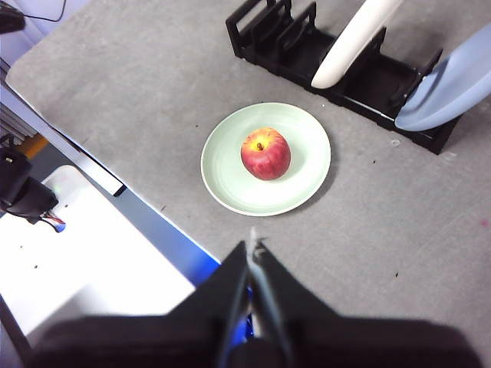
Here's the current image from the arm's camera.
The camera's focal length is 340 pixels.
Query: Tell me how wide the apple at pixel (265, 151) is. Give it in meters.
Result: Best guess: 0.074 meters.
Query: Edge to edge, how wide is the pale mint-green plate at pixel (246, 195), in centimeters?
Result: Somewhere near 19.9 centimeters.
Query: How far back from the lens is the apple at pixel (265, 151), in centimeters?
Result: I'd estimate 47.6 centimeters.
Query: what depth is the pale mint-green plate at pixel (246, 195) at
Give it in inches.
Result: Around 20.6 inches.
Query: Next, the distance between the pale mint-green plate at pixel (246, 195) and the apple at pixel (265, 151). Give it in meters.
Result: Around 0.082 meters, point to point.
